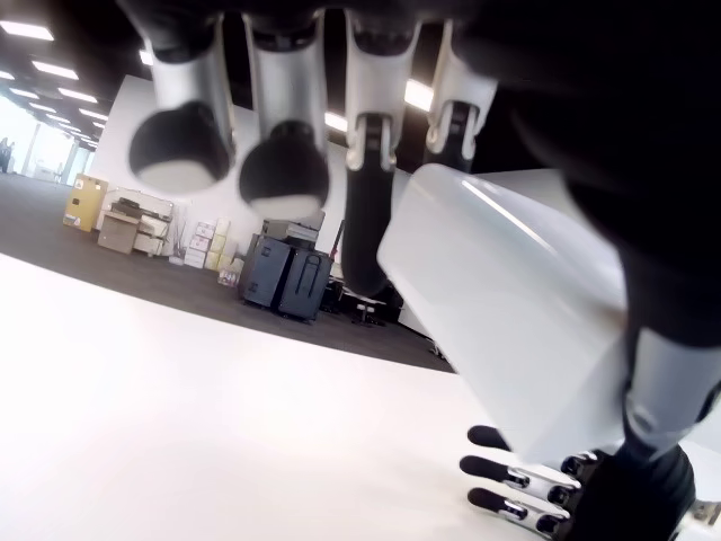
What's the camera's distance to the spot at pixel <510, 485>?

around 24.4 centimeters

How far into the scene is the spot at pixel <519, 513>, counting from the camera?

around 23.7 centimeters

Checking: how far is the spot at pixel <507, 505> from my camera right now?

around 24.1 centimeters

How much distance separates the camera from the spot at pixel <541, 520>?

around 22.5 centimeters

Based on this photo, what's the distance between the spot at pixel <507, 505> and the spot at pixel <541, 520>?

around 2.4 centimeters

